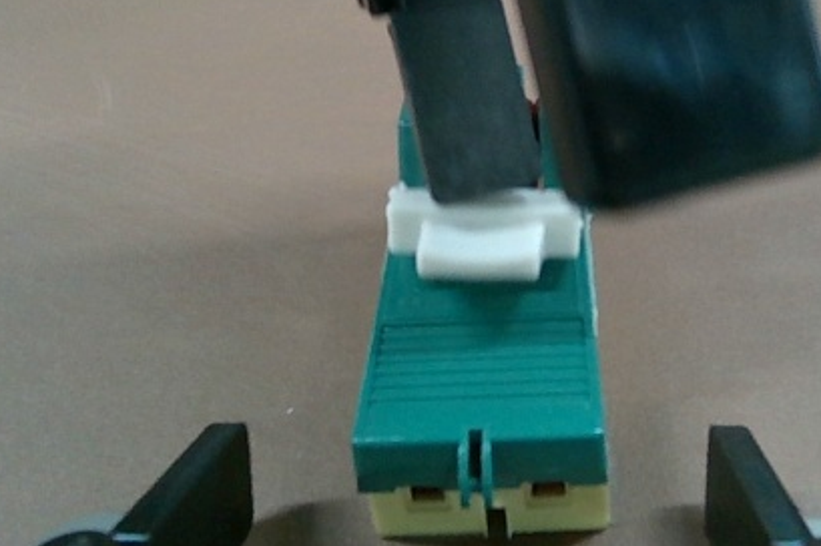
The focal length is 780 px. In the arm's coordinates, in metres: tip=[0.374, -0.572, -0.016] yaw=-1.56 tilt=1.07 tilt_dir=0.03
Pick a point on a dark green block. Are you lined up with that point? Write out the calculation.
Dark green block: pixel (482, 370)
Going straight down, the gripper lands at: (477, 471)
Error right in the picture ~ 0.005 m
Error up in the picture ~ -0.006 m (measured in the arm's xy plane; from this camera angle, the point appears above the landing spot)
Picture right, in the arm's axes = (cos(yaw), sin(yaw)) = (cos(-1.56), sin(-1.56)) = (0.011, -1.000)
Picture up, in the arm's axes = (-sin(yaw), cos(yaw)) = (1.000, 0.011)
Move = error right * picture right + error up * picture up = 0.005 * (0.011, -1.000) + (-0.006) * (1.000, 0.011) = (-0.006, -0.005) m
New position = tip + move = (0.374, -0.572) + (-0.006, -0.005) = (0.368, -0.577) m
Distance to move = sqrt((-0.006)**2 + (-0.005)**2) = 0.008 m
Lined up (within 0.02 m)? 0.008 < 0.02, so yes
